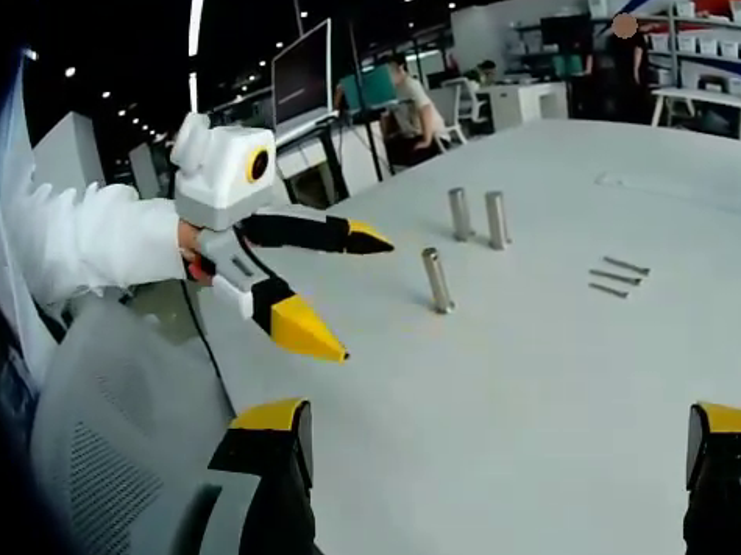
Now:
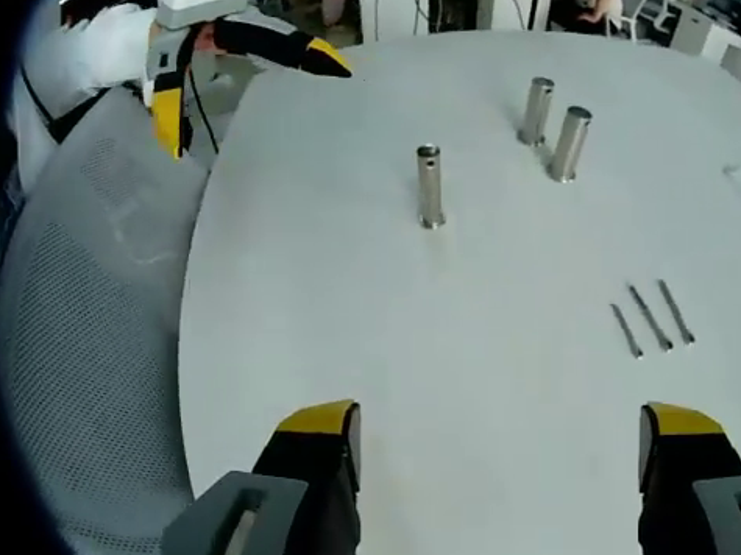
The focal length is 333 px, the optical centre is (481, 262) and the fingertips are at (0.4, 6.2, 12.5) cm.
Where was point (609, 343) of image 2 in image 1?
[603, 301]
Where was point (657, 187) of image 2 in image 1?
[565, 216]
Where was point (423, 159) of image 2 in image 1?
[429, 258]
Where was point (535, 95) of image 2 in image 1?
[455, 202]
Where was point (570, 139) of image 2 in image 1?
[496, 217]
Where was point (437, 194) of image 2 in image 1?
[443, 282]
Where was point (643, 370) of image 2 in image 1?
[631, 304]
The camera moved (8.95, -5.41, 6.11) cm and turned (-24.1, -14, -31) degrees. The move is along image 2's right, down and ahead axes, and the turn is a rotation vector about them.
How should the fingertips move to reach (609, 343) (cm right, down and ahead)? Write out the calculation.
Same point in image 1: (603, 301)
Lens distortion: small
With the camera's turn undone = (603, 301) rotated by (24.1, 14, 31) degrees = (698, 250)
Parallax in y = 250 - 343 = -93 px
Pixels from centre = 250 - 262 = -12 px
Depth = (focal length × move down - pixels from centre × move ahead) / parallax = (333 × (-5.41) - (-12) × 6.11) / (-93) = (-1801.53 - (-73.32)) / (-93) = -1728.21 / (-93) = 18.6 cm
Right of the camera ≈ 7.7 cm
Down from the camera ≈ 4.9 cm
Offset = (right, down, depth) - fingertips = (7.7, 4.9, 18.6) - (0.4, 6.2, 12.5) = (7.3, -1.3, 6.1) cm
Is that point where the fingertips would close? no
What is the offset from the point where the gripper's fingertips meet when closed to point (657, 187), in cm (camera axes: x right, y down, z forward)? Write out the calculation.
Same point in image 1: (565, 216)
Lens distortion: too large to triangulate
Depth by eye ≈ 28.1 cm
Right of the camera ≈ 16.8 cm
Down from the camera ≈ -7.1 cm
Offset = (right, down, depth) - fingertips = (16.8, -7.1, 28.1) - (0.4, 6.2, 12.5) = (16.4, -13.3, 15.6) cm
Is that point where the fingertips would close? no
